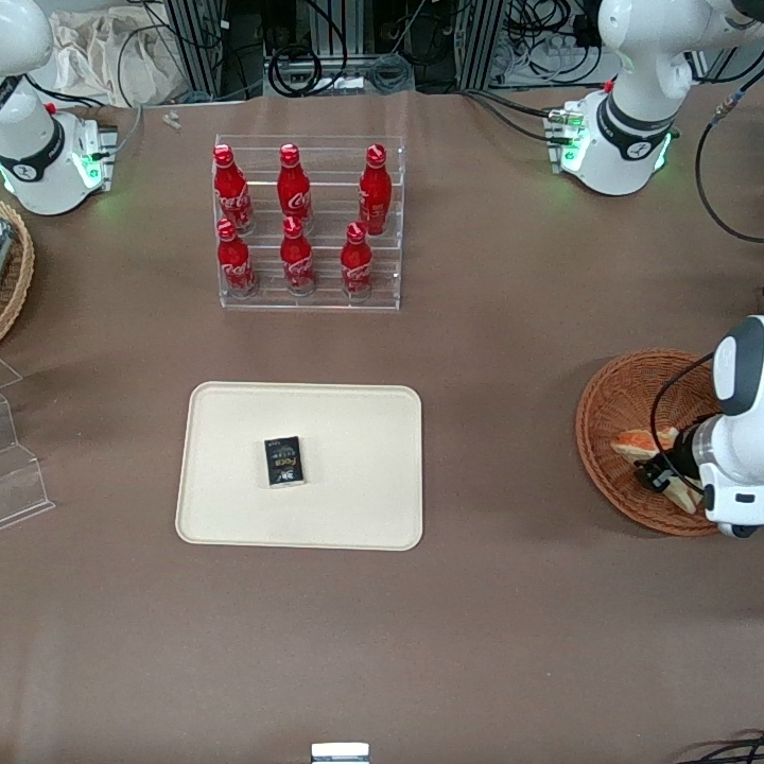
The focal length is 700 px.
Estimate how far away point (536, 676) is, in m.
0.965
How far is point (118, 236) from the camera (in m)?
1.275
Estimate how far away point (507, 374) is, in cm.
113.5
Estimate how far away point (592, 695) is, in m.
0.948
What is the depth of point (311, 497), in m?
1.066
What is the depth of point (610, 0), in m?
0.946
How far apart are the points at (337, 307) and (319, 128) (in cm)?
38.3
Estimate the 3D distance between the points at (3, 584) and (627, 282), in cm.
110.6
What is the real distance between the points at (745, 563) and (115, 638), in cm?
91.2
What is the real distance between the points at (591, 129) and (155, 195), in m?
0.780
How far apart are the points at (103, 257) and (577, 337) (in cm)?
83.4
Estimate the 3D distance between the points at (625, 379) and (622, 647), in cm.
39.6
